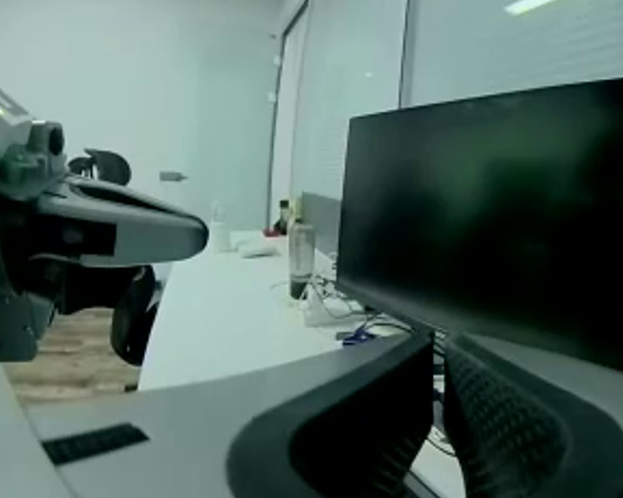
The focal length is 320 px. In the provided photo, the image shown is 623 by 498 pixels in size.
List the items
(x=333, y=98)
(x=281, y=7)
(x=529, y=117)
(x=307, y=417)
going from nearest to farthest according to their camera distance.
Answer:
1. (x=307, y=417)
2. (x=529, y=117)
3. (x=333, y=98)
4. (x=281, y=7)

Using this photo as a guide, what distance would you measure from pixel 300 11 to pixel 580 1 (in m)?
2.447

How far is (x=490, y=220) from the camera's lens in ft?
1.239

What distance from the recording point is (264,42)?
2.743 metres

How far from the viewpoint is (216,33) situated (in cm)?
264.5

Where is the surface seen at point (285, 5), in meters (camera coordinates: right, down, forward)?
(-0.394, -2.129, 2.551)

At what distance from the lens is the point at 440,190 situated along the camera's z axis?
0.453 m

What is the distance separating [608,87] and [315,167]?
1.445 m

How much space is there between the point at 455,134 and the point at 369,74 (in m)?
0.781

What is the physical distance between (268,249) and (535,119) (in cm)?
122.8

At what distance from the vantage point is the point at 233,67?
273.6 cm

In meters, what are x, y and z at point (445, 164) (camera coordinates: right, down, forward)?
(0.192, -0.122, 0.440)

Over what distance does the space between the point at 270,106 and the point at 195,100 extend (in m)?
0.649

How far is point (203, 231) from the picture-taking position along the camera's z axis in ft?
0.649

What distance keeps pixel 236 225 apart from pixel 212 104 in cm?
104.1

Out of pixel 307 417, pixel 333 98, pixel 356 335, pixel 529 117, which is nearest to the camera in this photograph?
pixel 307 417

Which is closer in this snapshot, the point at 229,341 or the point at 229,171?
the point at 229,341

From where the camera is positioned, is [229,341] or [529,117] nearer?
[529,117]

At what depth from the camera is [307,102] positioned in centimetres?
175.6

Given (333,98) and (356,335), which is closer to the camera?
(356,335)

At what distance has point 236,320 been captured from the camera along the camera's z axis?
80.7 centimetres

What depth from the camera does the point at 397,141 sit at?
0.532m

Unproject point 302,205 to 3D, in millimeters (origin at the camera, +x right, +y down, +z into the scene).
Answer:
(-47, -211, 1671)
